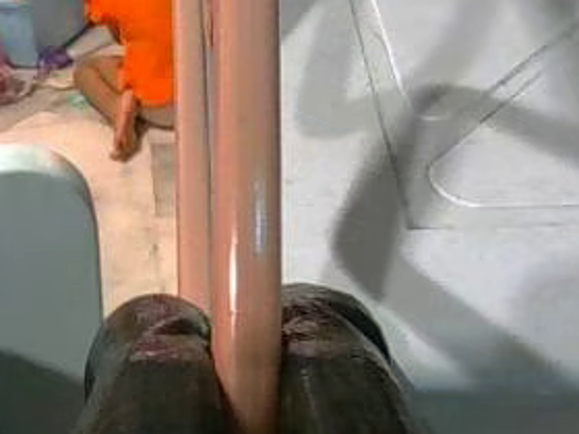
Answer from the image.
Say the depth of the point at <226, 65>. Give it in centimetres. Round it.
Approximately 8 centimetres.

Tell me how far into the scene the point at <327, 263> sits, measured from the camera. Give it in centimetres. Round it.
Approximately 13 centimetres.

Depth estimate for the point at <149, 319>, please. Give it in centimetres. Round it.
Approximately 9 centimetres.

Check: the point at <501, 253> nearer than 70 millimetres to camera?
No.

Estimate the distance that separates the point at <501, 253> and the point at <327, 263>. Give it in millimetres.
Approximately 26 millimetres.

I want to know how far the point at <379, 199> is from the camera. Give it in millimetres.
Approximately 143 millimetres.

